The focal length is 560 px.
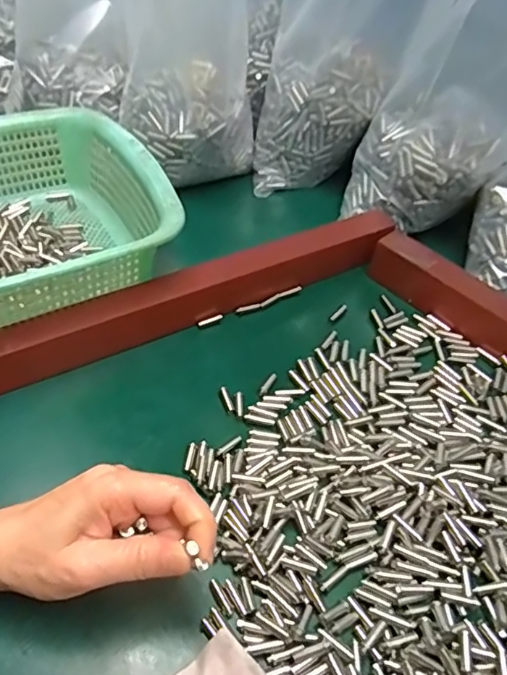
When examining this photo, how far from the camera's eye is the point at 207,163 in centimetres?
55.2

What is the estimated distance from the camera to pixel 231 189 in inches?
23.54

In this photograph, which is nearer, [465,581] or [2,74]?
[465,581]

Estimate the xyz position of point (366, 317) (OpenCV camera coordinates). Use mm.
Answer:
(89, -14, 464)

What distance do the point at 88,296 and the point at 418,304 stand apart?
26.7cm

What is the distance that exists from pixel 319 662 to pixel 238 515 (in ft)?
0.293

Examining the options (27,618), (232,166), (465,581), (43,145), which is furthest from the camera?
(232,166)

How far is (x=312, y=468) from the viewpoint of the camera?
357mm

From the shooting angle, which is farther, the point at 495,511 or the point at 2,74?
the point at 2,74

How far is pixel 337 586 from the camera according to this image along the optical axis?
31.2 cm

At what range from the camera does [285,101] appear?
21.66 inches

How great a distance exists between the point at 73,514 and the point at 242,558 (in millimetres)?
108

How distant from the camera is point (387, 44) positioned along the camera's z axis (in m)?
0.506

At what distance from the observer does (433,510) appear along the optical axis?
0.337 m

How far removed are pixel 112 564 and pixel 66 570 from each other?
0.067 ft

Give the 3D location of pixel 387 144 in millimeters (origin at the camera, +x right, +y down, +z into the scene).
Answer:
(113, -165, 510)

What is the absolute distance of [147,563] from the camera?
245 millimetres

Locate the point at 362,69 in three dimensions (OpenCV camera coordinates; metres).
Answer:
(0.099, -0.249, 0.554)

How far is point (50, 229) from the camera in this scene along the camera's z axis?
49.4cm

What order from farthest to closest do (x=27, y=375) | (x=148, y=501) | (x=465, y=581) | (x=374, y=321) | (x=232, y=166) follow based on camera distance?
1. (x=232, y=166)
2. (x=374, y=321)
3. (x=27, y=375)
4. (x=465, y=581)
5. (x=148, y=501)

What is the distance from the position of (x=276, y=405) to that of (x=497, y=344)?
0.181m

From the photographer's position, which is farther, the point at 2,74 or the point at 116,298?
the point at 2,74

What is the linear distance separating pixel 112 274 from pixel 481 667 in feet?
1.068
